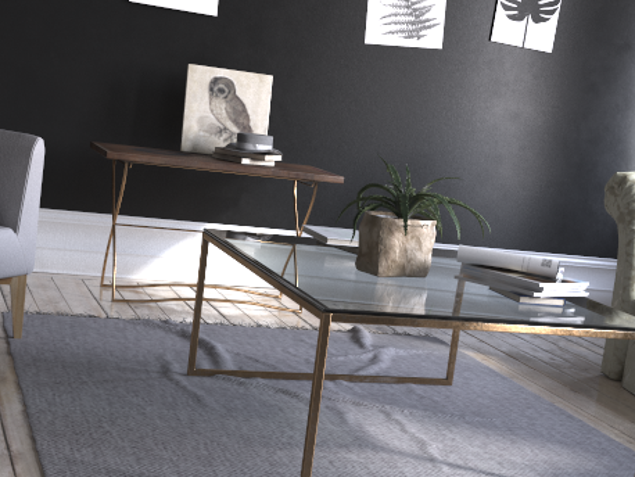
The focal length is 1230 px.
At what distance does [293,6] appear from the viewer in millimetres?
6712

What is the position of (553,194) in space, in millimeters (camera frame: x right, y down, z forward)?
(1433, -266, 7373)

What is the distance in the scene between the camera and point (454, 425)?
4383 millimetres

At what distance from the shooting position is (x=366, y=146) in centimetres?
696

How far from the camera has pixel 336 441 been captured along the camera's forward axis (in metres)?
4.01

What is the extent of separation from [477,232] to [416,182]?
0.50 meters

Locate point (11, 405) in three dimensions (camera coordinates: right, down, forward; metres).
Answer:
(-0.97, 0.54, 4.03)

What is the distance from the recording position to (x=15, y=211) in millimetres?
4823

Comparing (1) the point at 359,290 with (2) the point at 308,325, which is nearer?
(1) the point at 359,290

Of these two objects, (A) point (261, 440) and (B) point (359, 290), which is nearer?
(B) point (359, 290)

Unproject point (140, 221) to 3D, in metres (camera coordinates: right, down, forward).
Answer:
(-0.93, -0.09, 6.64)

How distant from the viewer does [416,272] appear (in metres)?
3.98

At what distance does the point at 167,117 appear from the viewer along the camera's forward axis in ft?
21.7

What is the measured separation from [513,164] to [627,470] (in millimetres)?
3440

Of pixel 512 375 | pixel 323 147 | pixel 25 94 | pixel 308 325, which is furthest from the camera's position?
pixel 323 147

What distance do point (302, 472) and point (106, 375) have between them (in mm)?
1430

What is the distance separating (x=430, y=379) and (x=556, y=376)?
791 mm

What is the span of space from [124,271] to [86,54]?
44.5 inches

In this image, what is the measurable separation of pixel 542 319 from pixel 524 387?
1719 mm

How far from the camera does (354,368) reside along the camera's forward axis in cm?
511

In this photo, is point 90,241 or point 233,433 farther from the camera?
point 90,241

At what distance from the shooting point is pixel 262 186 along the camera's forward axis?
22.4 feet

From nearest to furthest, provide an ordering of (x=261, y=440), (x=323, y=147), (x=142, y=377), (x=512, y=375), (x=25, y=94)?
(x=261, y=440) → (x=142, y=377) → (x=512, y=375) → (x=25, y=94) → (x=323, y=147)
